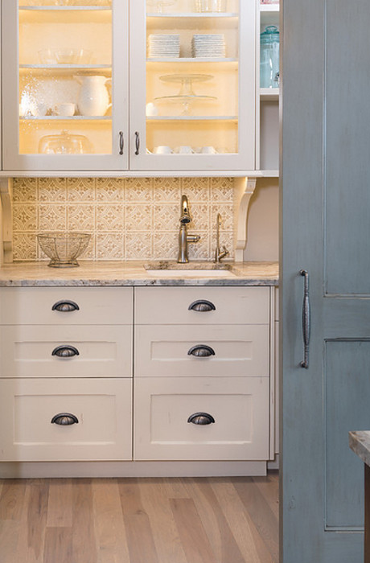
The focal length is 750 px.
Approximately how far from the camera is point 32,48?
339 centimetres

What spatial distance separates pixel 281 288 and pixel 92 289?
1113 millimetres

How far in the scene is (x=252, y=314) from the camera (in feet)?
10.7

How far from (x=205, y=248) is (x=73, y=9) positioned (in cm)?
131

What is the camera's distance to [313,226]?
2.32 m

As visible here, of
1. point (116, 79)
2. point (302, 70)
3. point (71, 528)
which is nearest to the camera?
point (302, 70)

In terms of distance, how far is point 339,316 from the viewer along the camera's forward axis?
7.69 ft

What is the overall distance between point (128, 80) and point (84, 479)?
5.82 feet

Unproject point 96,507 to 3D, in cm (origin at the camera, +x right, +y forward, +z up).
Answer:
(-35, 301, -89)

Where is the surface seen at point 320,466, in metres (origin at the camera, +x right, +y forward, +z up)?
(0.43, 2.38, -0.58)

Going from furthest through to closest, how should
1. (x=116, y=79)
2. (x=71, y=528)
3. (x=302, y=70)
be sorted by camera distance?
(x=116, y=79) → (x=71, y=528) → (x=302, y=70)

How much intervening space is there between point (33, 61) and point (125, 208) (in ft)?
2.75

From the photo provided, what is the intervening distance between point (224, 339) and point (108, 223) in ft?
3.04

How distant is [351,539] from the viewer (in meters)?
2.39

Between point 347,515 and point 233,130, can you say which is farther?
point 233,130

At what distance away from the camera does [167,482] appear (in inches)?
130

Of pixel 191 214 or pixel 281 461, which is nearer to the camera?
pixel 281 461

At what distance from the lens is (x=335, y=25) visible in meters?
2.28

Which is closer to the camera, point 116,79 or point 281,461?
point 281,461

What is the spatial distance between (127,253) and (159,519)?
1390 mm

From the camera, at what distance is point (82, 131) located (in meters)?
3.42

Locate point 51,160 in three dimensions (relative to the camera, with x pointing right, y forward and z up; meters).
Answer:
(-0.60, 3.38, 0.55)

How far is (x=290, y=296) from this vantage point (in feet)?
7.67
